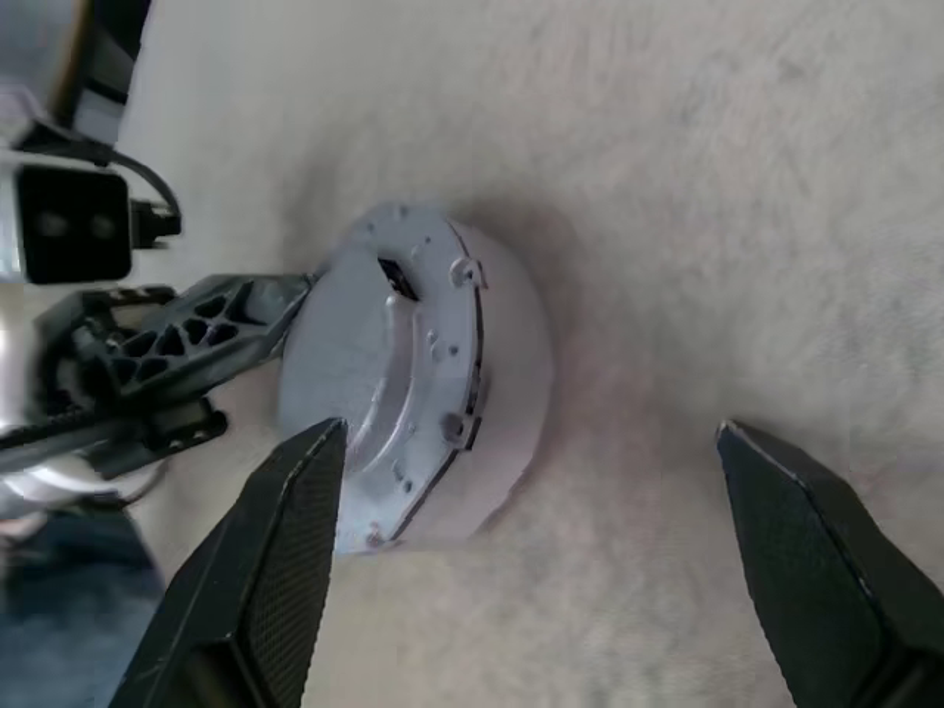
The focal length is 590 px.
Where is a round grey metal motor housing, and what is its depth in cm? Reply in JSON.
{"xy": [418, 342], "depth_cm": 12.8}
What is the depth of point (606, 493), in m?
0.125
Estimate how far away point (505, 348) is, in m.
0.125
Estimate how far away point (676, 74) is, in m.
0.131
